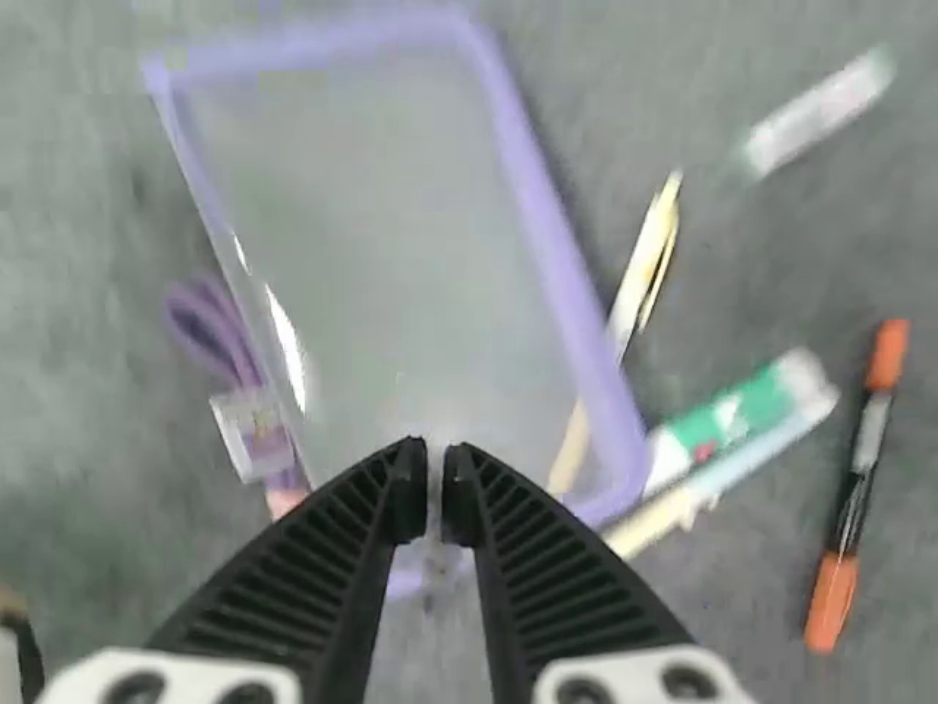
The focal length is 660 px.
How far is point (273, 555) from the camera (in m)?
0.10
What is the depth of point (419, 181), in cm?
26.5
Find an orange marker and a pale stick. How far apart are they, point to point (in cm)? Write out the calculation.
Orange marker: at (850, 514), depth ≈ 27.2 cm
Pale stick: at (645, 270), depth ≈ 26.6 cm
Gap across the image ≈ 13.1 cm
Depth gap = 27.2 − 26.6 = 0.6 cm
Distance = √(gap across the image² + depth gap²) = √(13.1² + 0.6²) = 13.1 cm
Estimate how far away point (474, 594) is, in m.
0.28
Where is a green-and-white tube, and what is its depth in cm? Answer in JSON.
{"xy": [740, 426], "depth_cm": 25.9}
